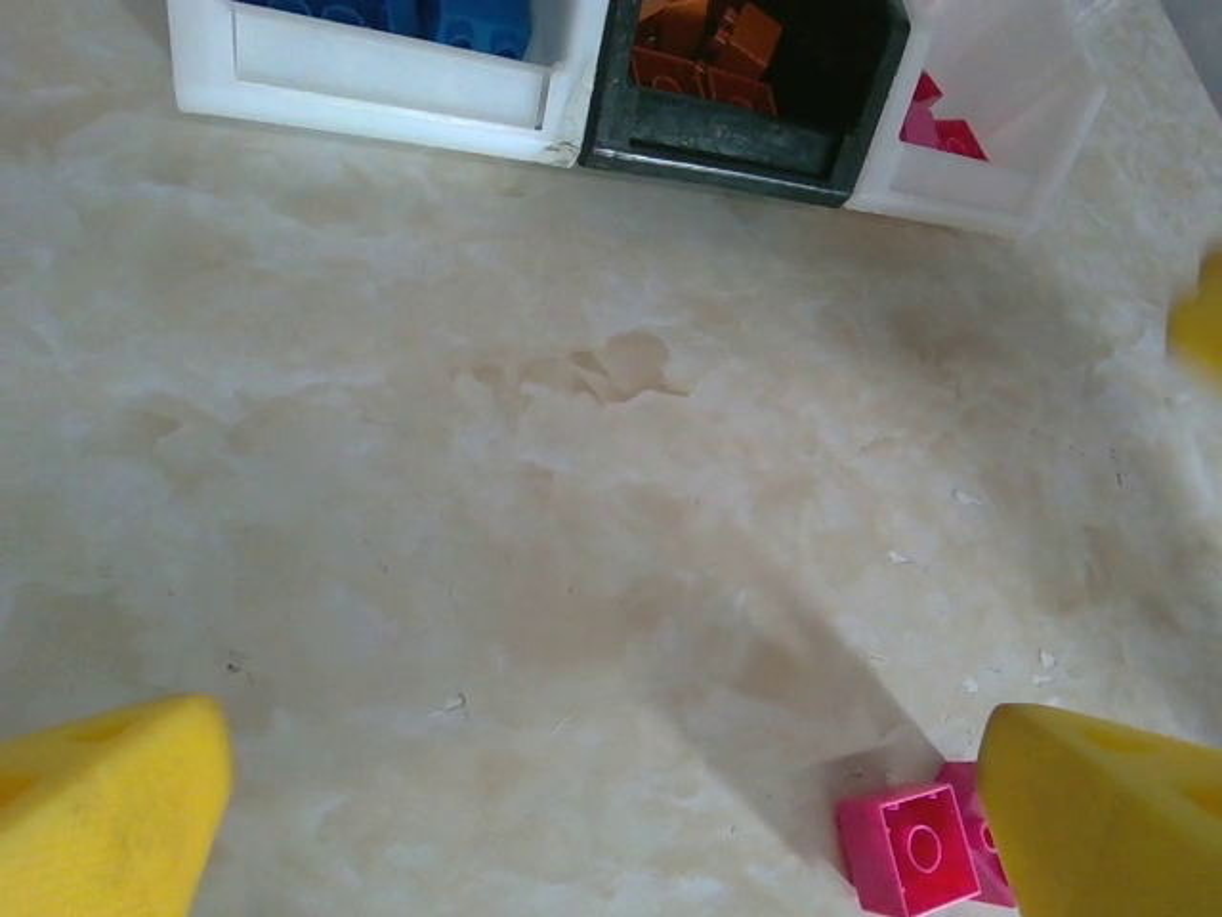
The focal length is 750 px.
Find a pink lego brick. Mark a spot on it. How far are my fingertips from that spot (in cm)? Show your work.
Where the fingertips would meet: at (604, 739), depth ≈ 9.4 cm
Pink lego brick: at (902, 835), depth ≈ 22.6 cm
Ahead = object depth - fingertip depth = 22.6 - 9.4 = 13.2 cm
Right of the fingertips ≈ 9.2 cm
Down from the fingertips ≈ 7.8 cm
Distance = √(ahead² + right² + down²) = √(13.2² + 9.2² + 7.8²) = 17.9 cm
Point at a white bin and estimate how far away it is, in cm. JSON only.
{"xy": [1007, 62], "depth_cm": 35.9}
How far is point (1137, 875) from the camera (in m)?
0.069
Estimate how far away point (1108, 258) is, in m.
0.440
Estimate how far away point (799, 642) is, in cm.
25.8
